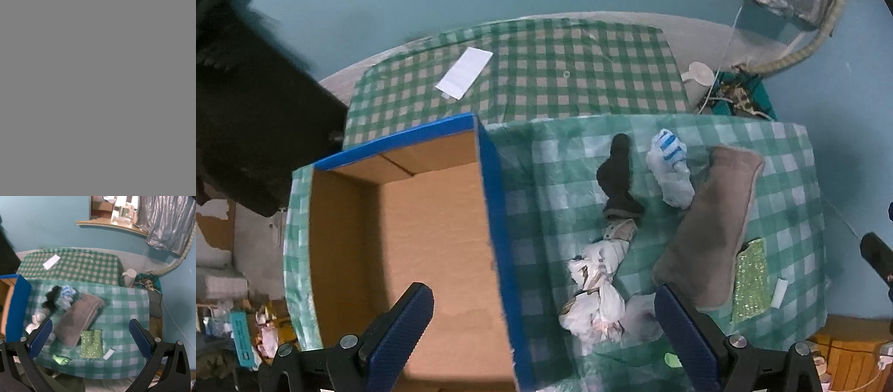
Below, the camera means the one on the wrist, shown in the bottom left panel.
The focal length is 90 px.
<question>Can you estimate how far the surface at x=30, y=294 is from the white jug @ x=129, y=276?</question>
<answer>~92.7 centimetres.</answer>
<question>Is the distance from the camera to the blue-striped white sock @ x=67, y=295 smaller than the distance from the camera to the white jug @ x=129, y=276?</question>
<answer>Yes.</answer>
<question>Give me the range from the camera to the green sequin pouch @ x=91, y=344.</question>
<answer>~28.7 centimetres.</answer>
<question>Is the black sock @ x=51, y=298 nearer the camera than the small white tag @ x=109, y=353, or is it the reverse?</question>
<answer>The small white tag.</answer>
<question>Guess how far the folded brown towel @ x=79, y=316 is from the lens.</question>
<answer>~29.3 centimetres.</answer>
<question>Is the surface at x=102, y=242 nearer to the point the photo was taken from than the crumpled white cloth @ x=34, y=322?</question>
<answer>No.</answer>
